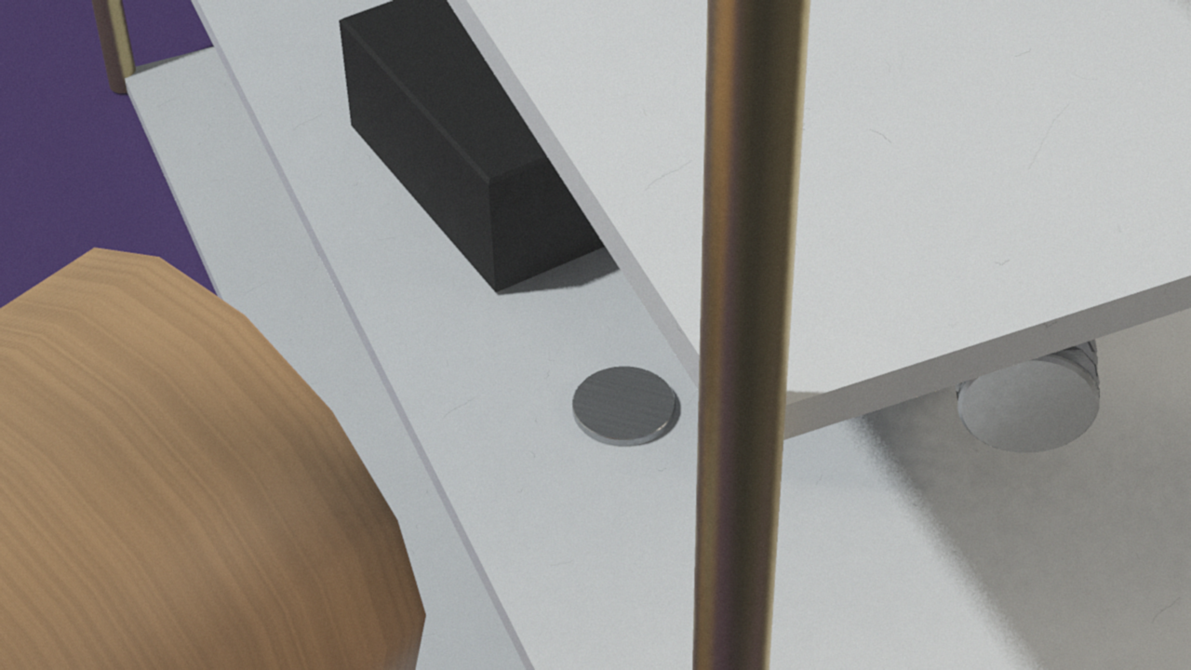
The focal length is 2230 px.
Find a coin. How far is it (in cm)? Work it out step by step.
Pixel: (623, 406)
Endpoints: (572, 405), (675, 405)
Span in the image = 675 - 572 = 103 px
Real span ≈ 2.0 cm
Depth = focal length · real span / span in the image = 2230 · 2.0 / 103 = 43.3 cm
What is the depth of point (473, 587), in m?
0.577
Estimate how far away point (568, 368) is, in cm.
44.4
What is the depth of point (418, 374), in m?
0.444
